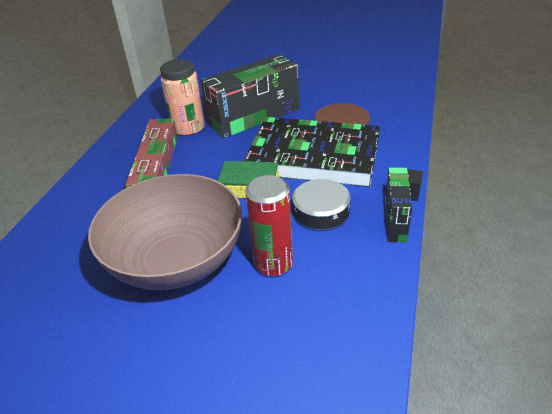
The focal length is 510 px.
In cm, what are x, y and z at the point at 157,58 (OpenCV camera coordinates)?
(-50.2, -62.8, 217.8)

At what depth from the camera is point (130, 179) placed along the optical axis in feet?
2.622

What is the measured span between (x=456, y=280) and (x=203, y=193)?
3.584 ft

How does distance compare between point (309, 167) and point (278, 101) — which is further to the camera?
point (278, 101)

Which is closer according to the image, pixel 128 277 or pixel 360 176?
pixel 128 277

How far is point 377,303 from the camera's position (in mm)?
639

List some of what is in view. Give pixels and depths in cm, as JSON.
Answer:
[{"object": "book", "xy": [317, 150], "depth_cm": 85.5}, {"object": "box", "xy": [398, 205], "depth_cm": 67.9}, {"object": "coaster", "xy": [343, 114], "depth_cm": 98.3}]

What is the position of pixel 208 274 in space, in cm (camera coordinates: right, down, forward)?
(-8.5, 8.4, 64.1)

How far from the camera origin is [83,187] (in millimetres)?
858

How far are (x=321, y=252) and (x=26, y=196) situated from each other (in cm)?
168.9

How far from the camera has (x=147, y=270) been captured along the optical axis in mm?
698

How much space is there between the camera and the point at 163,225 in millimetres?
755

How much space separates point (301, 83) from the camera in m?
1.099

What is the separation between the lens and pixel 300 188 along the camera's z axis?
767mm

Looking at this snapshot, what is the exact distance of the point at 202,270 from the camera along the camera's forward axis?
618 mm

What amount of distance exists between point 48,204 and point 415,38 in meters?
0.908

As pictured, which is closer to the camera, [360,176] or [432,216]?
[360,176]

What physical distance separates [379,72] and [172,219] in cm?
60.8
